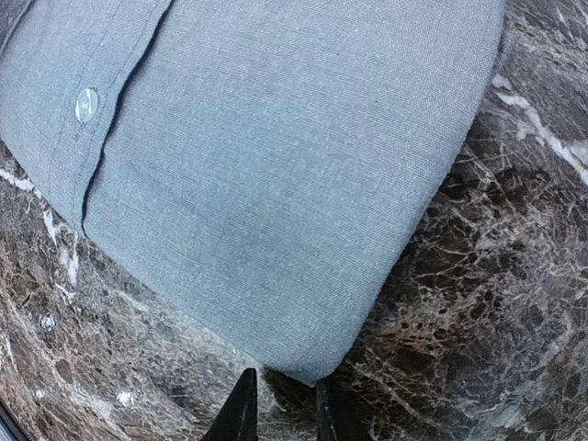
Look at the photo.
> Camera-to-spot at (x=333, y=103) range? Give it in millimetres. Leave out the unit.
80
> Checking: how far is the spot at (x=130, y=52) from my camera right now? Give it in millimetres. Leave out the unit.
88
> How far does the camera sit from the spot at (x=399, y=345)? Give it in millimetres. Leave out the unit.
89
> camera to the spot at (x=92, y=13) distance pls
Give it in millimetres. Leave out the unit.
92
